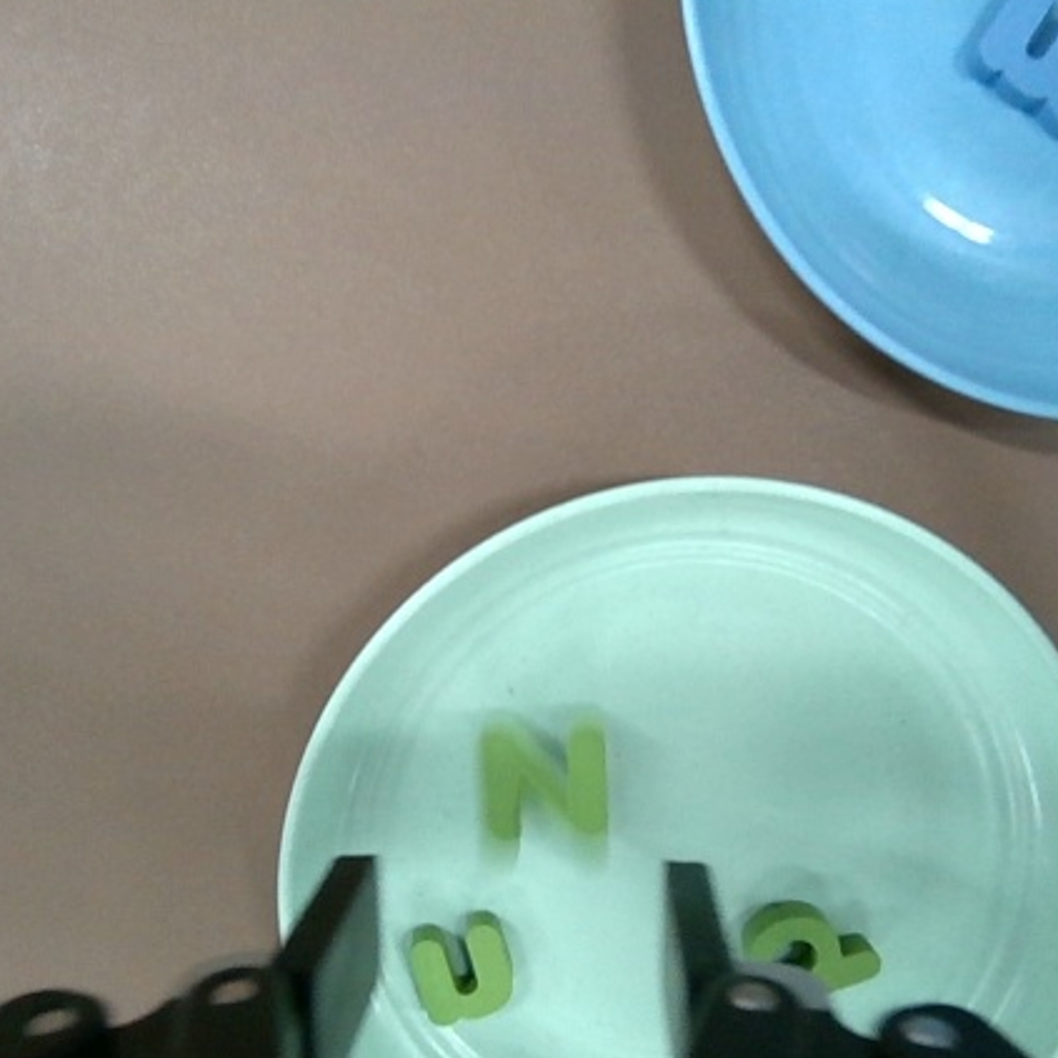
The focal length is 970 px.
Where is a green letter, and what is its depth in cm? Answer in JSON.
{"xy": [786, 931], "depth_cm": 23.7}
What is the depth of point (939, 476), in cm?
24.2
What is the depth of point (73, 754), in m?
0.241
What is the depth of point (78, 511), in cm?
23.3
